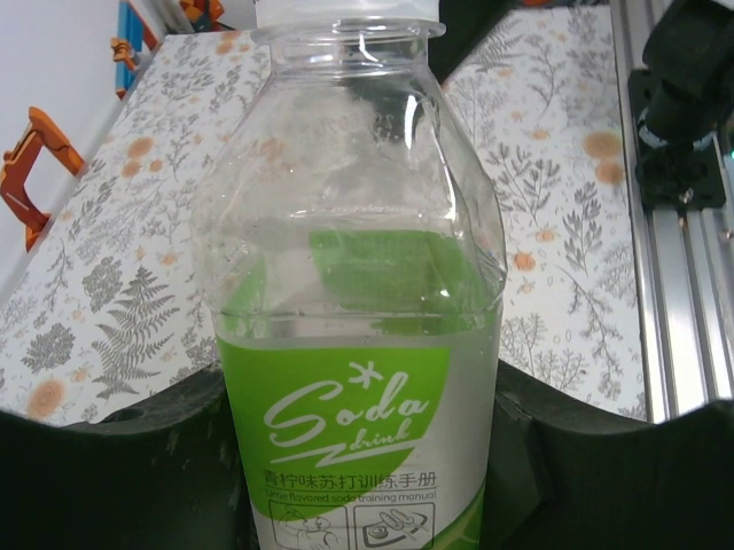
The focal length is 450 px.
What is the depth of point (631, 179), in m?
0.465
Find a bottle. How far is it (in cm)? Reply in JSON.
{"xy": [348, 240], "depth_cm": 7.0}
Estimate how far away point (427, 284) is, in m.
0.070
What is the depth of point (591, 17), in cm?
59.4
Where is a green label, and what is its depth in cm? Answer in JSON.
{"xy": [329, 421], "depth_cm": 7.5}
